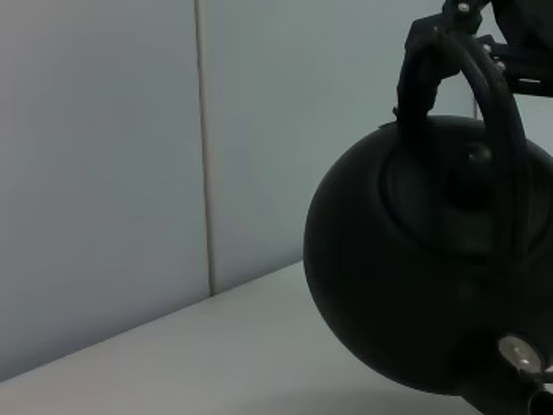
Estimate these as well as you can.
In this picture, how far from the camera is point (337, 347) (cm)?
57.0 cm.
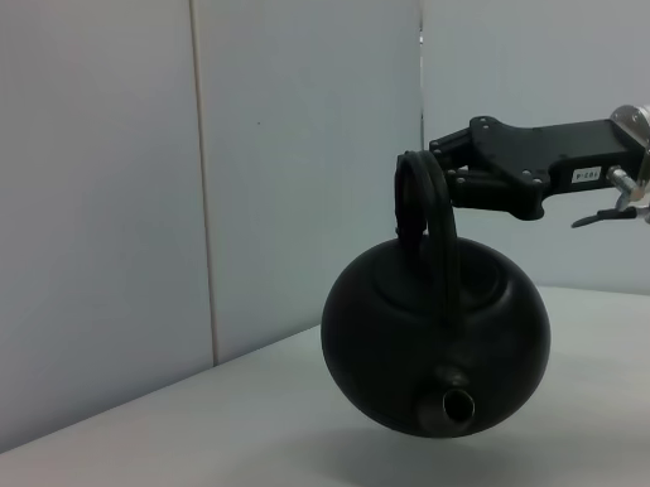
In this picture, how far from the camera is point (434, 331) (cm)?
38.5 cm.
